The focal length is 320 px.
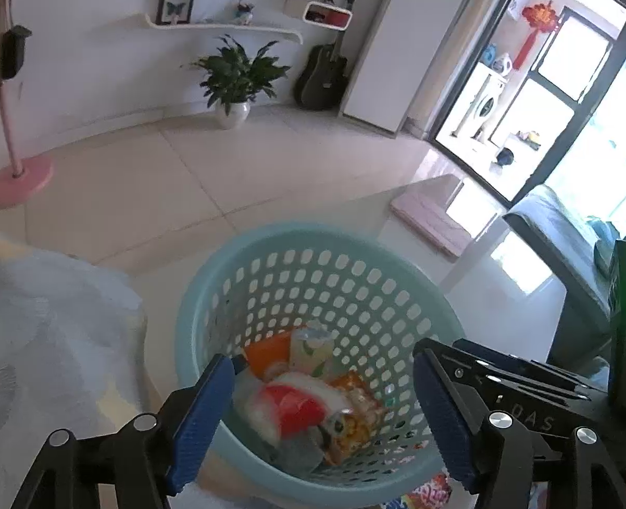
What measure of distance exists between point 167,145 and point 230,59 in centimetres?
53.9

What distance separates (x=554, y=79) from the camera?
7.735ft

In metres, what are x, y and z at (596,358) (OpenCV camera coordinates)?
(1.238, 0.427, 0.932)

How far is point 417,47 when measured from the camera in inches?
70.88

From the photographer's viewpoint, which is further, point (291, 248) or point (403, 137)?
point (403, 137)

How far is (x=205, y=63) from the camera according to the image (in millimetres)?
1411

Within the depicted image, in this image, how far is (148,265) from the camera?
3.199 ft

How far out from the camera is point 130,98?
135.6 centimetres

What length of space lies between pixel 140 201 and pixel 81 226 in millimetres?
269

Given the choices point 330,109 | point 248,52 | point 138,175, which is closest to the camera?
point 138,175

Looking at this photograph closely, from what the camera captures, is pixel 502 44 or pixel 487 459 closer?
pixel 487 459

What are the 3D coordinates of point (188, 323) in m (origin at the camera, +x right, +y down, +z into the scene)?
(-0.089, 0.048, 0.213)

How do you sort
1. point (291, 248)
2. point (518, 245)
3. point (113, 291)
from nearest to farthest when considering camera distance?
point (113, 291) < point (291, 248) < point (518, 245)

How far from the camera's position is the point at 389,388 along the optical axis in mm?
370

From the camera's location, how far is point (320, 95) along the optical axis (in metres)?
2.14

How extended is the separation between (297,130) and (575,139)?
6.518 feet

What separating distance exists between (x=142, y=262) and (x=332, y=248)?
0.88 metres

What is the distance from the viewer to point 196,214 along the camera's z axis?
1194 millimetres

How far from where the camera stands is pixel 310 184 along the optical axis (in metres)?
1.55

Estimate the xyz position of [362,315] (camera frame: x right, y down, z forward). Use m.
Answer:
(0.061, 0.075, 0.387)

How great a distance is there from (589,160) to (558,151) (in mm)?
685

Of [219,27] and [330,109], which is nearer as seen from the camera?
[219,27]

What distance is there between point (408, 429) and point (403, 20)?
2.30 m
